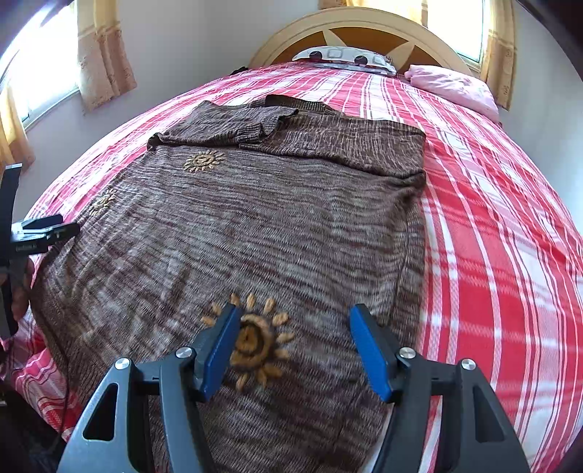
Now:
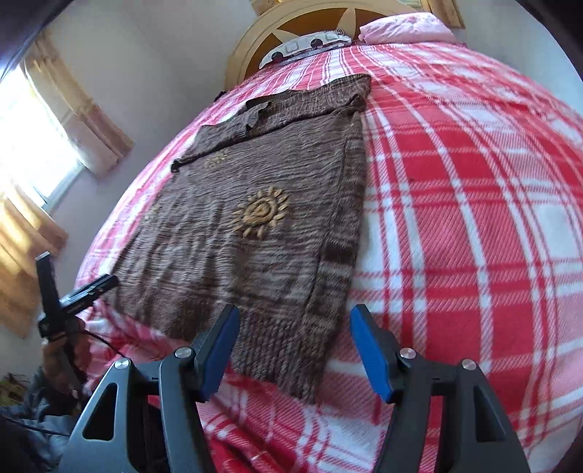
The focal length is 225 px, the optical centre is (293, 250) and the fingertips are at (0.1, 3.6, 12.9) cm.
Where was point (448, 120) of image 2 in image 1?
[510, 273]
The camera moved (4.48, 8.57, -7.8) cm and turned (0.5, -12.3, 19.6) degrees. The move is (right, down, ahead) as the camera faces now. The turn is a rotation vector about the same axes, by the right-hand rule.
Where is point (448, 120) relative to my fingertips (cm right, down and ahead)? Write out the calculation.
Match in image 1: (510, 273)
Lens distortion: too large to triangulate
Estimated depth ~ 16.0 cm
Right of the camera ~ 16.0 cm
Down from the camera ~ -13.5 cm
Offset = (right, down, depth) - fingertips = (16.0, -13.5, 16.0) - (0.1, 3.6, 12.9) = (15.9, -17.1, 3.1) cm
Is that point where the fingertips would close? no
